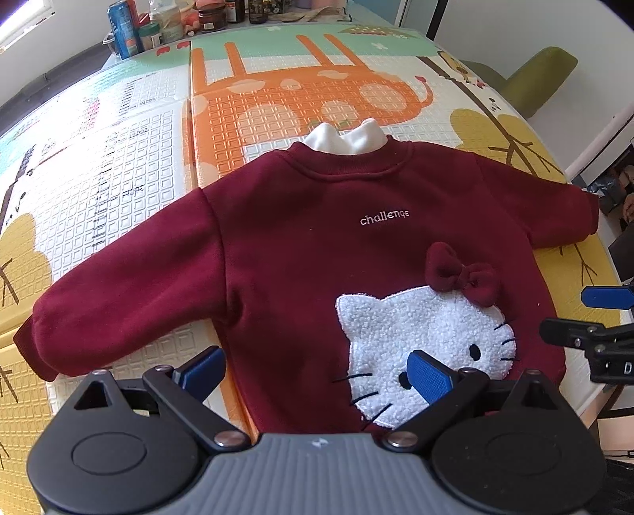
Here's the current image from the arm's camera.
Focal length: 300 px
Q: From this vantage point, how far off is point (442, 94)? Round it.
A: 0.41 metres
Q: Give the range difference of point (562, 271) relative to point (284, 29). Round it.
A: -0.20 metres
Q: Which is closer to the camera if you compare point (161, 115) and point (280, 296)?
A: point (280, 296)
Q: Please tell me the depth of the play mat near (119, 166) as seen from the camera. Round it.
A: 0.30 metres
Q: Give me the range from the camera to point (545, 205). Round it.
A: 0.31 metres
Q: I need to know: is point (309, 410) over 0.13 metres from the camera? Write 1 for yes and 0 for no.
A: 1
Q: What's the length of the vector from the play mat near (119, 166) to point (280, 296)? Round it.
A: 0.28 metres
